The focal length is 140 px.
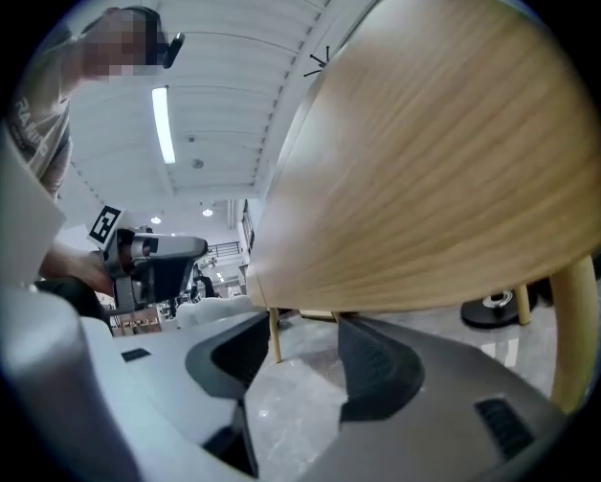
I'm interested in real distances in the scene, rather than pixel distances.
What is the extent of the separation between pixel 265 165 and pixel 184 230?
5.170m

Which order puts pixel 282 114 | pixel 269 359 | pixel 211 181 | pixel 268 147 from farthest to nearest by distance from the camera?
pixel 211 181, pixel 268 147, pixel 282 114, pixel 269 359

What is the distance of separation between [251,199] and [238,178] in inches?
39.67

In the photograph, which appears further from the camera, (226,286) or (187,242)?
(226,286)

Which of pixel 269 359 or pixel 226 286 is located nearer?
pixel 269 359

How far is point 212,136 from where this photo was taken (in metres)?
1.934

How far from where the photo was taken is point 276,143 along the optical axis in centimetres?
226.0

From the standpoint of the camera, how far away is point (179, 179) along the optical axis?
2392 mm

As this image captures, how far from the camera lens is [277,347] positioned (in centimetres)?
61.9

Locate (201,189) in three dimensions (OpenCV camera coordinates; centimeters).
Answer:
(-224.2, -117.3, 281.5)

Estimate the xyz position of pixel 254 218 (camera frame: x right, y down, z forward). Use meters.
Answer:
(-1.324, -0.656, 3.989)

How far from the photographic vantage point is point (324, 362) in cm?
50.3

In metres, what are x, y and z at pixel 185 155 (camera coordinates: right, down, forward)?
(-2.092, -1.545, 2.000)

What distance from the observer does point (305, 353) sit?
25.41 inches

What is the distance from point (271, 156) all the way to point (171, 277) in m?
2.906

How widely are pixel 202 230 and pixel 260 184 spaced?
4373mm

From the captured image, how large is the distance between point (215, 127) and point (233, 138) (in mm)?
360

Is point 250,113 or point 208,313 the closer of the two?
point 208,313

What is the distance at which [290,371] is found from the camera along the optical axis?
503mm

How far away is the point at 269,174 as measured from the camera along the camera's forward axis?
8.634 feet

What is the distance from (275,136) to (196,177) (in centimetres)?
187.1

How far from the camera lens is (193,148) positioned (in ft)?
6.430

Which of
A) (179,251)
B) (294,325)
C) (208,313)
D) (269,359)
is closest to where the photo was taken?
(179,251)
